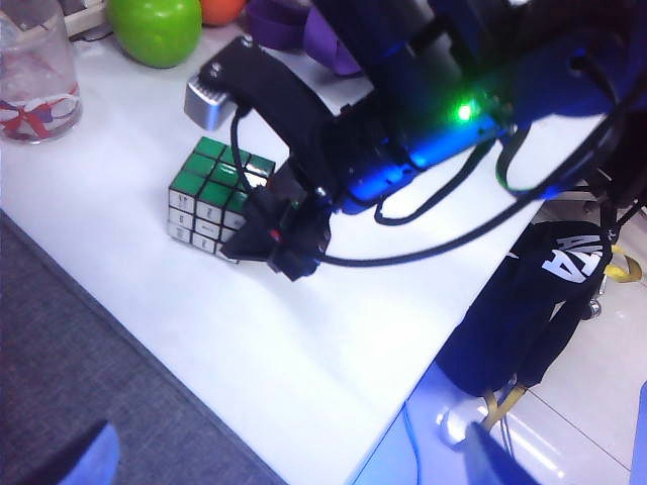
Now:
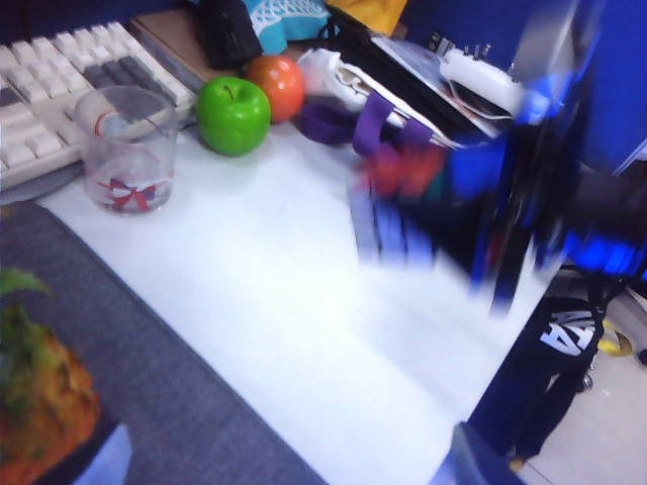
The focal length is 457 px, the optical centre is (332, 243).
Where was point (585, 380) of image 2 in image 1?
[593, 306]
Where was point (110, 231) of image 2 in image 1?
[6, 162]
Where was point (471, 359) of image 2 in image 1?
[441, 294]
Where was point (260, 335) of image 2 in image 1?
[185, 277]
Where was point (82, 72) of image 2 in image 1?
out of view
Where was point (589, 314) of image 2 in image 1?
[598, 238]
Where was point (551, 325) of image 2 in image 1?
[554, 252]
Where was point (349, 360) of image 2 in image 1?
[293, 301]
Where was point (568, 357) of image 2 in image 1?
[572, 284]
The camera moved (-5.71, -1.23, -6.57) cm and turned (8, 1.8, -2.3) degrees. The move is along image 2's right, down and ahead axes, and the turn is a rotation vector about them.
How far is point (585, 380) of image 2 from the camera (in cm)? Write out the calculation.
In image 1: (593, 306)
Lens distortion: small
Corrected for the turn = (593, 306) rotated by (-8, -1.8, 2.3) degrees = (578, 381)
Parallax in x = 578 - 585 = -7 px, too small to triangulate
Depth ≈ 140.2 cm
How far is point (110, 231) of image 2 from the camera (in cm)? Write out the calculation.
In image 1: (6, 162)
Lens distortion: small
Corrected for the turn = (6, 162) rotated by (-8, -1.8, 2.3) degrees = (-8, 212)
Parallax in x = -8 - 110 = -118 px
Pixels from centre = -8 - 332 = -340 px
Depth = (focal length · move right - pixels from centre · move ahead) / parallax = (457 · (-5.71) - (-340) · (-6.57)) / (-118) = (-2609.47 - 2233.8) / (-118) = -4843.27 / (-118) = 41.0 cm
